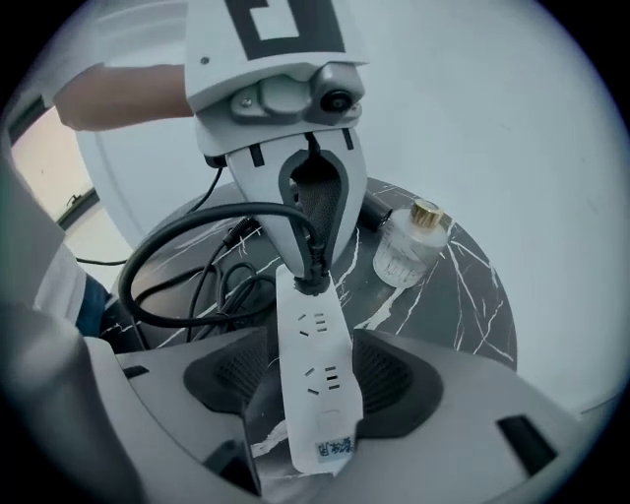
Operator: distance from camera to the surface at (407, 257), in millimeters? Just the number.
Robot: 132
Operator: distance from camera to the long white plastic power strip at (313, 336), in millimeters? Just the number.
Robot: 103
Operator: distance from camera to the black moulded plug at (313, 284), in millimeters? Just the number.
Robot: 125
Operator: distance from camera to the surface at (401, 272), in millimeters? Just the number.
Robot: 147
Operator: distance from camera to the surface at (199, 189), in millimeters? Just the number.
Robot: 384
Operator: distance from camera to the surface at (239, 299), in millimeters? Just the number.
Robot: 138
